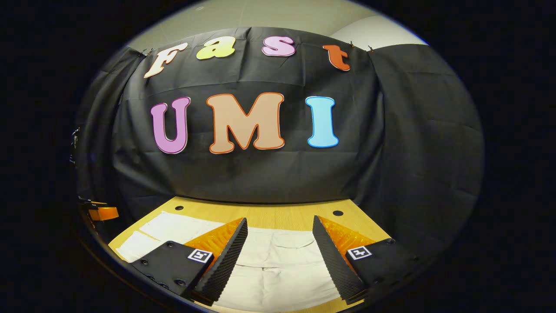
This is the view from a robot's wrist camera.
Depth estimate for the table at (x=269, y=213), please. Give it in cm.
Depth: 57.8 cm.
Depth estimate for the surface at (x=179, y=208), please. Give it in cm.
Depth: 51.3 cm.
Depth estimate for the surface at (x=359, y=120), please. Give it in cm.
Depth: 61.8 cm.
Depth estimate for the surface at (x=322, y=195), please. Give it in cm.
Depth: 68.5 cm.
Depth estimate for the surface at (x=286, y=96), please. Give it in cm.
Depth: 57.9 cm.
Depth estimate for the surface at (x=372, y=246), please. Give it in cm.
Depth: 6.3 cm.
